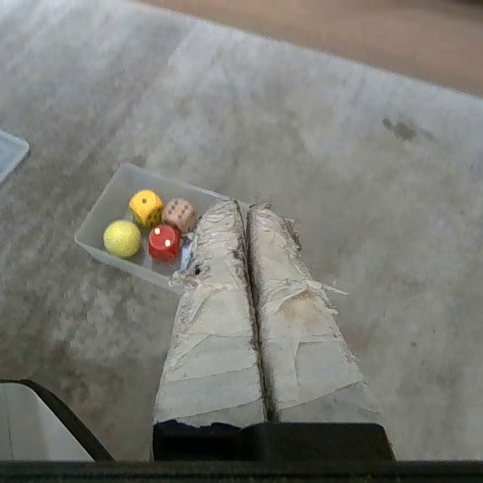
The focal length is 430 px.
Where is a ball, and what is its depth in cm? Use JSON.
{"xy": [122, 237], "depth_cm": 73.4}
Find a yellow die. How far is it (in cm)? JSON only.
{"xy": [146, 203], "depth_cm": 76.8}
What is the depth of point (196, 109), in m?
0.94
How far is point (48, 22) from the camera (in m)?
1.12
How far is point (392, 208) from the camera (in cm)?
79.6
